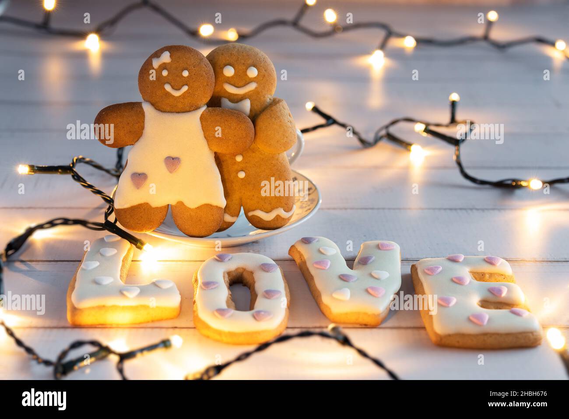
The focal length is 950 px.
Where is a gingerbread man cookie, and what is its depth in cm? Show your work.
Pixel: (173, 144)
Opposite edges: (178, 45), (178, 227)
Size in the image = 227 - 45 = 182 px
Actual size: about 10.9 cm
Distance = focal length * actual size / size in the image = 950 * 10.9 / 182 = 56.9 cm
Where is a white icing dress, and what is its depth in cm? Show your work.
Pixel: (170, 163)
Opposite edges: (151, 204), (203, 106)
Size in the image = sqrt((203 - 151)^2 + (204 - 106)^2) = 111 px
Actual size: about 6.6 cm
Distance = focal length * actual size / size in the image = 950 * 6.6 / 111 = 56.5 cm
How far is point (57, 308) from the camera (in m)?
0.540
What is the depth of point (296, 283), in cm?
56.8
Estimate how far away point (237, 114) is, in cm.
56.4
